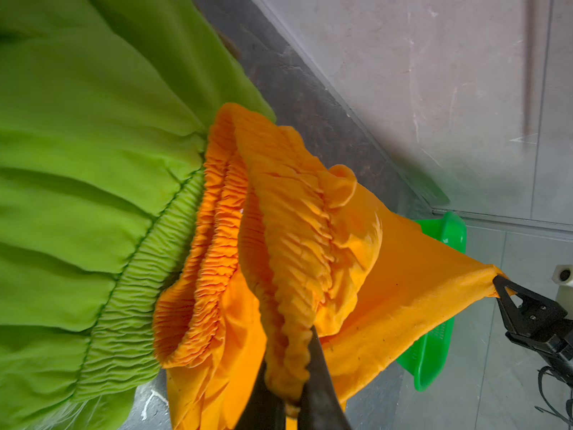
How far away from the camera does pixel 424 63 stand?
0.28 metres

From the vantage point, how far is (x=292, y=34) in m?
0.28

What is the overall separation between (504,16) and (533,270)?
703 mm

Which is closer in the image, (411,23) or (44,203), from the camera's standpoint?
(44,203)

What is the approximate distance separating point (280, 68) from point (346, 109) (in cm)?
14.1

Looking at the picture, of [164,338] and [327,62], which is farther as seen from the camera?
[327,62]

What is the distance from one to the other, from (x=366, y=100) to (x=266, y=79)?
7.39 inches

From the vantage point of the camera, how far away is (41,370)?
0.439ft

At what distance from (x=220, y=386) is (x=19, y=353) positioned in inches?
4.26

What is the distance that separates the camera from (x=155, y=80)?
0.444 feet

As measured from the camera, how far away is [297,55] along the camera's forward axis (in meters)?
0.29

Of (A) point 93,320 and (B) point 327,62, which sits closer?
(A) point 93,320

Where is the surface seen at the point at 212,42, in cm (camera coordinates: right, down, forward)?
(-5.7, -12.4, 18.2)

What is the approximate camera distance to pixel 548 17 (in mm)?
198

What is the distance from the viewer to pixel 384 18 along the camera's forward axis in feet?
0.80

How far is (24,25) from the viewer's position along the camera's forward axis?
10.1 centimetres

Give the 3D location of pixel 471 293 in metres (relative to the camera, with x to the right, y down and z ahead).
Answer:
(0.248, 0.098, 0.319)

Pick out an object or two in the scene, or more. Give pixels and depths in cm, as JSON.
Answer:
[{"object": "lime green shorts", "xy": [62, 185], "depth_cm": 12.8}]
